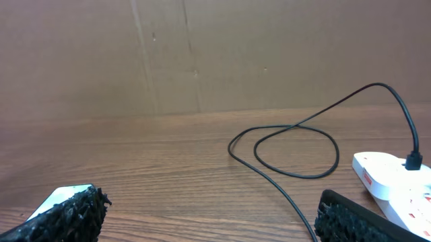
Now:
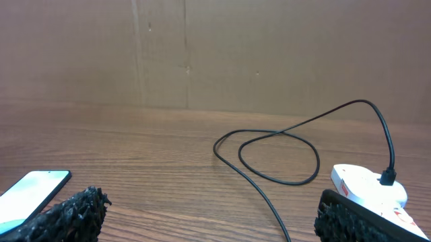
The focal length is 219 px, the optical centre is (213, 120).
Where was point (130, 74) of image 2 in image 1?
[140, 85]
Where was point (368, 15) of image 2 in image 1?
out of view
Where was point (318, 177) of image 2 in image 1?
[339, 168]
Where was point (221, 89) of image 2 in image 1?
[230, 88]
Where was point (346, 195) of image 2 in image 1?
[369, 184]
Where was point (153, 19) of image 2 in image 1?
[156, 28]
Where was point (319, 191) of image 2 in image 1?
[341, 182]
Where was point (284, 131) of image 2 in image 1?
[299, 124]
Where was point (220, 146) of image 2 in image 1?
[235, 146]
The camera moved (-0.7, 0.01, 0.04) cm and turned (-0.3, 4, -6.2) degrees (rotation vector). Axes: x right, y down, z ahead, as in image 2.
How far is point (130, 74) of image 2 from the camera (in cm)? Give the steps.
Match in image 1: (140, 85)
Lens distortion: small
Corrected for the turn = (140, 85) rotated by (0.3, -4, 6.2) degrees = (127, 74)
Disparity in x = 127 - 130 = -3 px, too small to triangulate
Depth by eye ≈ 63.9 cm
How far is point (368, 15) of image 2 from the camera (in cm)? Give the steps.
Match in image 1: out of view, so can't triangulate
Depth by eye ≈ 49.3 cm
